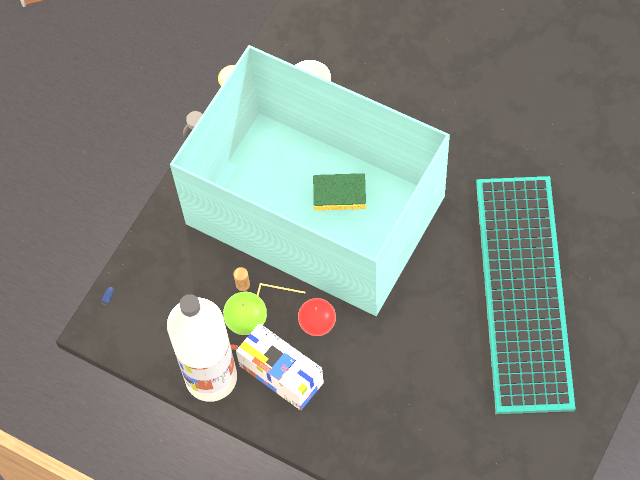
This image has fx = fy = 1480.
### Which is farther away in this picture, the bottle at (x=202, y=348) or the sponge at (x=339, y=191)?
sponge

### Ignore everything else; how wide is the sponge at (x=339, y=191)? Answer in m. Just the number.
0.06

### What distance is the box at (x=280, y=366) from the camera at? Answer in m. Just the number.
2.42

